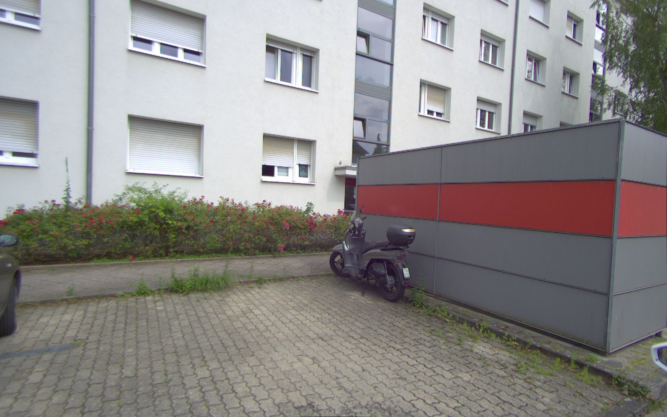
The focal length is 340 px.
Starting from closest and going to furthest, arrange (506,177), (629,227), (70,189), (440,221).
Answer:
(629,227) → (506,177) → (440,221) → (70,189)

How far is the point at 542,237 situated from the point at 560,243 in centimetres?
20

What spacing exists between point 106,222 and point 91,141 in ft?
8.20

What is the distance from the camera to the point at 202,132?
9140 mm

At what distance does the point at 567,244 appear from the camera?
365 cm

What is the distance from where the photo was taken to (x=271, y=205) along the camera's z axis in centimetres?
1019

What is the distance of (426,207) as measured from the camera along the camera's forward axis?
5.43 meters

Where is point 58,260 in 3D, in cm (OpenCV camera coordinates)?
(-534, 92, 658)

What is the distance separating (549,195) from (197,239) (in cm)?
672

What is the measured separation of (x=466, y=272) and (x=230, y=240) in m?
5.41

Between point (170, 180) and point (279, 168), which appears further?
point (279, 168)

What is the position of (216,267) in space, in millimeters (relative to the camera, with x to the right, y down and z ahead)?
(-2384, 1070, 6802)

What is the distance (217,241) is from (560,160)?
22.0 ft

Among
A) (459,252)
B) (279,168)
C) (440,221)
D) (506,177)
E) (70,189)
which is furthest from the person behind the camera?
(279,168)

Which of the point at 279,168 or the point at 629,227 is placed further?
the point at 279,168

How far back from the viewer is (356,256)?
613cm

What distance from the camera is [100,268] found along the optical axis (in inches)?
251

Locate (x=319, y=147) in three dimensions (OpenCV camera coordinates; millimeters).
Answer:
(-534, -1973, 10973)

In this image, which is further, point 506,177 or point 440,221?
point 440,221

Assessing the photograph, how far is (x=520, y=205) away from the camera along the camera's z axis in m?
4.13

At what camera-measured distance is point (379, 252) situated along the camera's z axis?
5253mm

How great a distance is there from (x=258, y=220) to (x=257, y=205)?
84 cm

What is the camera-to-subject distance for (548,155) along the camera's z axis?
383cm
